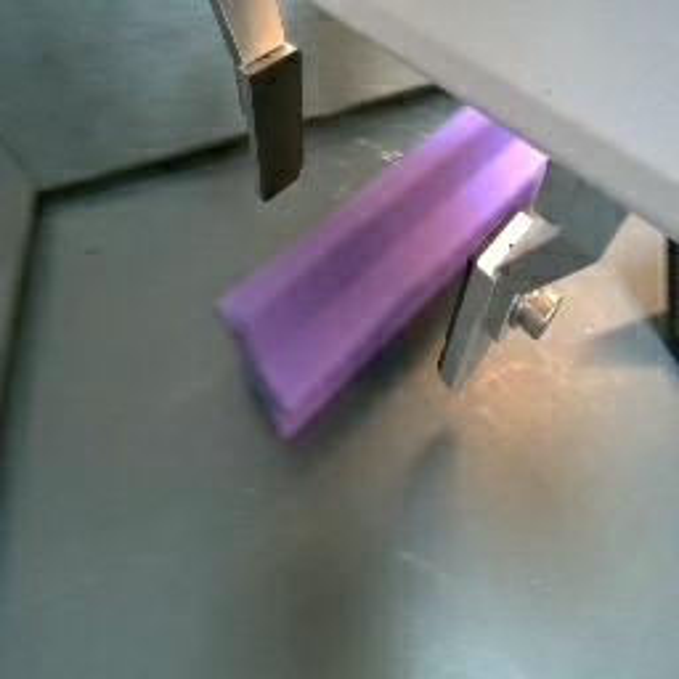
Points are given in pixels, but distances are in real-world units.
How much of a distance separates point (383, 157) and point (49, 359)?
17.2 cm

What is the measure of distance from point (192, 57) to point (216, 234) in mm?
75

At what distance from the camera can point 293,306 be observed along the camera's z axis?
13.8 cm

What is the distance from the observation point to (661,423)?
14.5cm

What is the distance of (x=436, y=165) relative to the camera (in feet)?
0.548

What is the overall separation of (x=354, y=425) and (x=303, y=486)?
0.96 inches

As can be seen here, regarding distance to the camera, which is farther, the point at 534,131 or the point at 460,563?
the point at 460,563

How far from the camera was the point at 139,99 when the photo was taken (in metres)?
0.211

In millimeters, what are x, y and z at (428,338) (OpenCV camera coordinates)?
(39, -1, 166)

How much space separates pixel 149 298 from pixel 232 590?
0.337 feet

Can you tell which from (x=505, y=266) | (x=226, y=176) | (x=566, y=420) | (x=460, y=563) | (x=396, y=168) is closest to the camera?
(x=505, y=266)

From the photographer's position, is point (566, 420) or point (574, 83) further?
point (566, 420)

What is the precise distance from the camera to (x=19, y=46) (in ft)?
0.656

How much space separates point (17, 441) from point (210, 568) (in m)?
0.085

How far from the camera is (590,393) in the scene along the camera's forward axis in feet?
0.496

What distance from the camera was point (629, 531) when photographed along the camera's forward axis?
0.422 ft

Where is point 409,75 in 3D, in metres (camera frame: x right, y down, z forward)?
(0.044, -0.112, 0.231)

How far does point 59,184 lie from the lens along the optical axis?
0.211 meters

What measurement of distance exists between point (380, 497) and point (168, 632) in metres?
0.071

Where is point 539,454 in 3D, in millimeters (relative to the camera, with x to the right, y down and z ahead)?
(71, 29, 141)

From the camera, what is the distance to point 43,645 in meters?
0.121

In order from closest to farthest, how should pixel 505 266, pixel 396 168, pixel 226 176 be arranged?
pixel 505 266 < pixel 396 168 < pixel 226 176
